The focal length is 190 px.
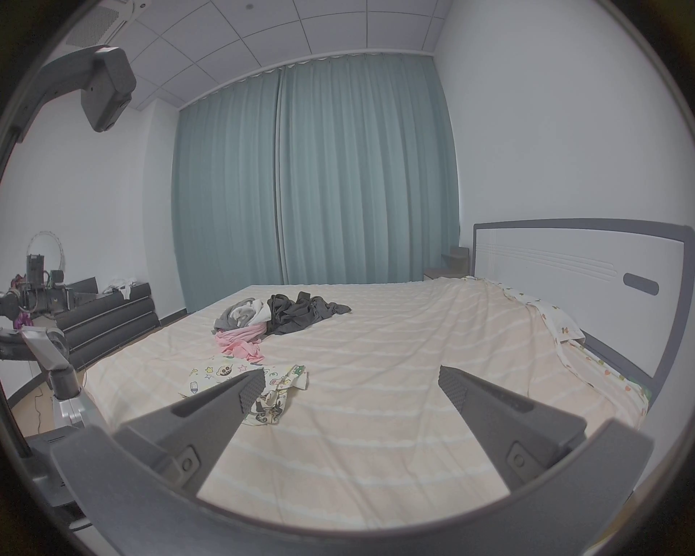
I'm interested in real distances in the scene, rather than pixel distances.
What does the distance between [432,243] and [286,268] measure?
4.781ft

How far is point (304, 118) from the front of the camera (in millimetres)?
1479

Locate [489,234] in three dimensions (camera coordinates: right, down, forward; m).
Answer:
(1.013, -0.309, 1.111)

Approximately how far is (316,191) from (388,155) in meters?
0.751

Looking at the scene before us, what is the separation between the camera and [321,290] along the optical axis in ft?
4.483

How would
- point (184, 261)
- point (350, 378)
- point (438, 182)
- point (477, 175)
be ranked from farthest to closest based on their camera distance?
point (184, 261), point (438, 182), point (477, 175), point (350, 378)

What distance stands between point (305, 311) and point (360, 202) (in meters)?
1.214

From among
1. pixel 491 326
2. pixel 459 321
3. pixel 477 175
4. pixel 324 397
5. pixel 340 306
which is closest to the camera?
pixel 324 397

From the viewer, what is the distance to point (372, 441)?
28.1cm

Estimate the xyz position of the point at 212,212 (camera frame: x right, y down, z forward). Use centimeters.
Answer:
(-152.5, -74.9, 177.4)

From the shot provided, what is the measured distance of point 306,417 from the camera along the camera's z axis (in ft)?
1.149

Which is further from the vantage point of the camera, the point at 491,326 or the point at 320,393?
the point at 491,326

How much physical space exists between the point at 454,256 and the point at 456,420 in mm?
1498

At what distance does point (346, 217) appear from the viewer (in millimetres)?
1663

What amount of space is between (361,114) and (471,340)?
6.620 feet

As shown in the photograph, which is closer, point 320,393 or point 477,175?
point 320,393

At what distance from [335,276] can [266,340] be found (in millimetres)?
1145

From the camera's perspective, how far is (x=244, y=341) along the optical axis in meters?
0.596

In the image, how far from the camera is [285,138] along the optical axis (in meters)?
1.534

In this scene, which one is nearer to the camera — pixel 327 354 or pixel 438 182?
pixel 327 354

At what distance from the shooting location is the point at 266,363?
0.538 meters

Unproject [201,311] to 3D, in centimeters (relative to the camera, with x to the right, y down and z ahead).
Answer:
(-95.9, 21.6, 103.5)

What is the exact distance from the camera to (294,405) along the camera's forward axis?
0.382 meters
